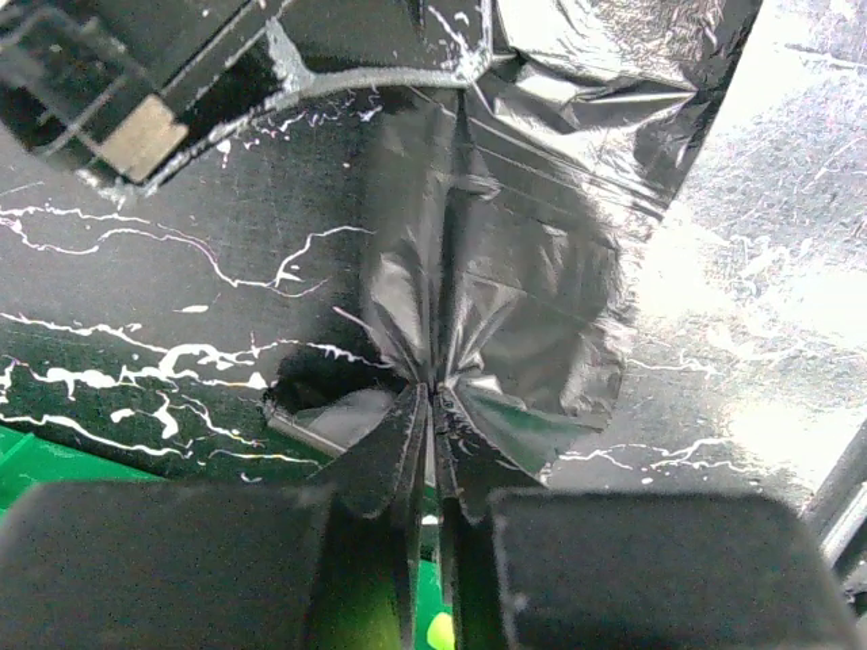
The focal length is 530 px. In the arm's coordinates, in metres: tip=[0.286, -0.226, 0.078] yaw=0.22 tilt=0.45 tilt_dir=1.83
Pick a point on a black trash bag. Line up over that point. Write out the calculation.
Black trash bag: pixel (522, 188)
Going straight down, the gripper lands at: (434, 309)
Error right in the picture ≈ 0.031 m
Error up in the picture ≈ 0.048 m
Picture right, in the arm's axes = (cos(yaw), sin(yaw)) = (cos(0.22), sin(0.22)) = (0.976, 0.218)
Picture up, in the arm's axes = (-sin(yaw), cos(yaw)) = (-0.218, 0.976)
Move = error right · picture right + error up · picture up = 0.031 · (0.976, 0.218) + 0.048 · (-0.218, 0.976) = (0.020, 0.054) m
Goal = tip + move = (0.286, -0.226) + (0.020, 0.054) = (0.306, -0.172) m
Length of the move = √(0.020² + 0.054²) = 0.058 m
Lined up before the move (within 0.02 m)? 0.058 ≥ 0.02, so no
